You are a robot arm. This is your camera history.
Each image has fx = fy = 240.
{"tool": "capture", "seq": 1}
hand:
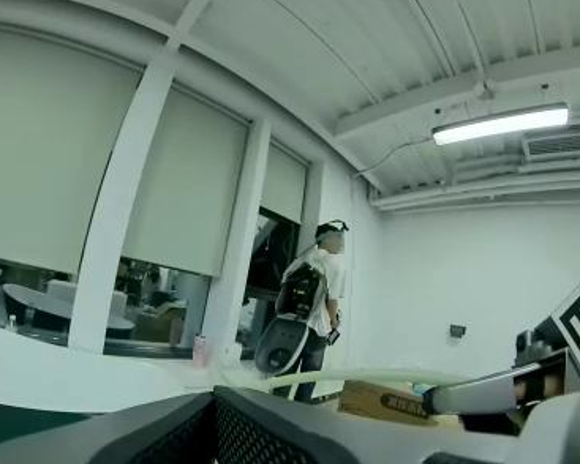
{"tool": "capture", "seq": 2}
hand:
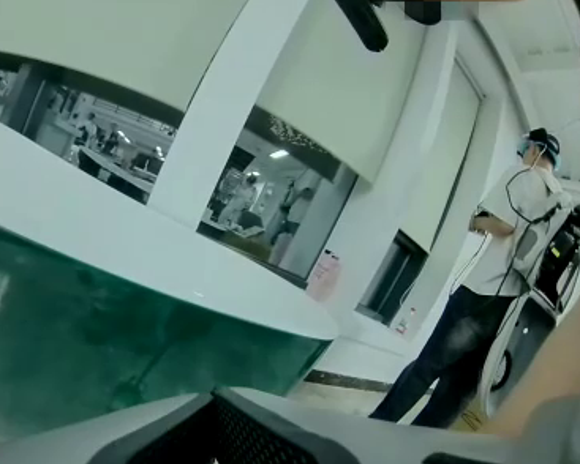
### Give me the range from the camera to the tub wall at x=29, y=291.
125 millimeters

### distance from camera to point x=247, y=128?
1131 millimeters

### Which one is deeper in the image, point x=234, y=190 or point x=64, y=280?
point x=234, y=190

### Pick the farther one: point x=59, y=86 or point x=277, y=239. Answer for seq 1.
point x=277, y=239

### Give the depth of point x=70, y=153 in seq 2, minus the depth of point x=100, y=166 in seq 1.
-284 millimeters

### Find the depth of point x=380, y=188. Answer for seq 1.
3084 millimeters

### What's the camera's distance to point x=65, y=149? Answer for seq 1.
963 millimeters

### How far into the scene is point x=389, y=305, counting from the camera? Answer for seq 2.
1741 millimeters

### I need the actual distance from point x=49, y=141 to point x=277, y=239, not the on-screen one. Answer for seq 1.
1969 millimeters

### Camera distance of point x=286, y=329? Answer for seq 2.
328 millimeters

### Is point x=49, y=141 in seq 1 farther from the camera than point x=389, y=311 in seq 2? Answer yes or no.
no

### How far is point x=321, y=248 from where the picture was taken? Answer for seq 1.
1789 millimeters

